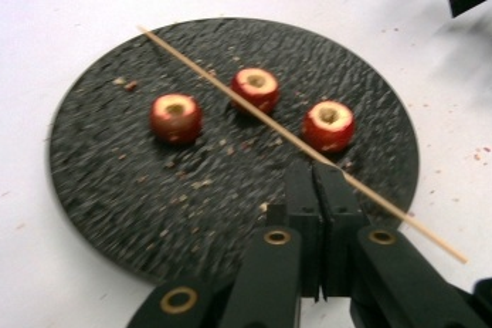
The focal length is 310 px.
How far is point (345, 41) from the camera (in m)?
0.282
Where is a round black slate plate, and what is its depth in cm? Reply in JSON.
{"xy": [162, 202], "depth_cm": 15.5}
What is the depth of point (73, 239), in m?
0.153
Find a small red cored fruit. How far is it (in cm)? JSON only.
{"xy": [176, 114], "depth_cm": 17.7}
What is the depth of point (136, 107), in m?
0.190
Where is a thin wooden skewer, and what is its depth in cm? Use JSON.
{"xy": [420, 226], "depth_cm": 17.9}
